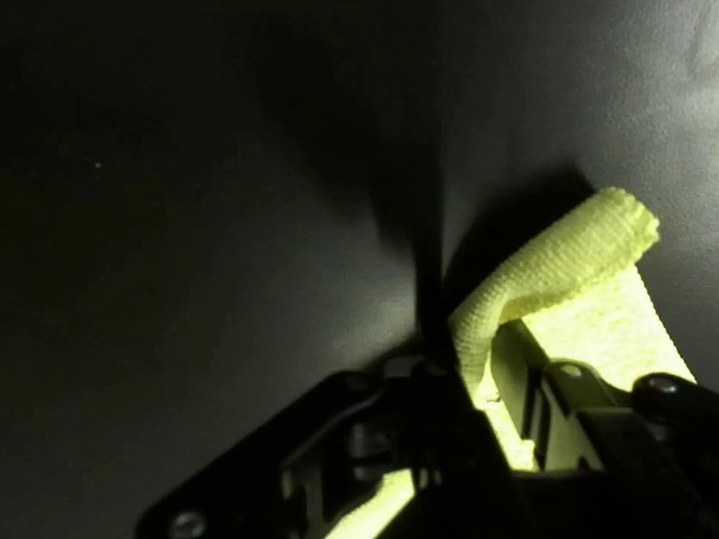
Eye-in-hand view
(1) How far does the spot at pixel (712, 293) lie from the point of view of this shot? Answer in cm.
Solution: 17
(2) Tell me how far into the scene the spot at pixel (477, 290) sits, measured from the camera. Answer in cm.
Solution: 16
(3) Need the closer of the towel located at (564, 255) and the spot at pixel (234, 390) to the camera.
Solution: towel located at (564, 255)
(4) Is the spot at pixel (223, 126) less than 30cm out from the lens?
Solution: yes
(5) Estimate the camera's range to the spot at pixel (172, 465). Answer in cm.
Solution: 23
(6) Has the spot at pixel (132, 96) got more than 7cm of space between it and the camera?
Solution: yes
